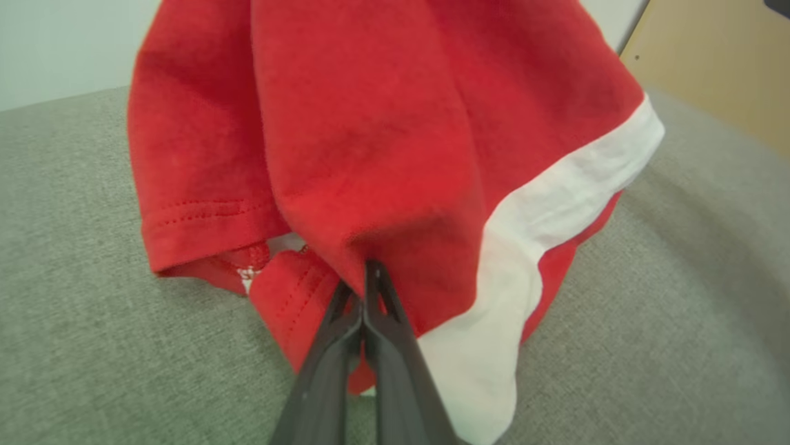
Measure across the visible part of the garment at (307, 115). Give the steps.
Real span ≈ 18.3 cm
Endpoints: (149, 31), (572, 257)
Apparent span = √((572 - 149)² + (257 - 31)²) = 480 px
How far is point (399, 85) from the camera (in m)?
0.096
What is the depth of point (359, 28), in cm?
9.3
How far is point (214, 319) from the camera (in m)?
0.123
